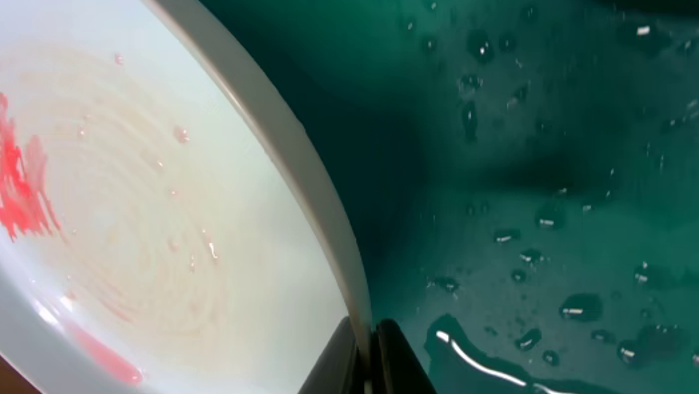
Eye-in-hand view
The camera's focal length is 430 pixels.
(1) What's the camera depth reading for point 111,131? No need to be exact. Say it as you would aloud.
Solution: Eleven centimetres
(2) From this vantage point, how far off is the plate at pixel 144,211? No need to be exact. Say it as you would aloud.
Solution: Twelve centimetres
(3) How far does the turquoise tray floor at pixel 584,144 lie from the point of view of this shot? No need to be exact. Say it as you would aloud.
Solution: Eleven centimetres
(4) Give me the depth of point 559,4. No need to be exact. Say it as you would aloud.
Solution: Ten centimetres
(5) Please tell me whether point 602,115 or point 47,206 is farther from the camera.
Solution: Point 47,206
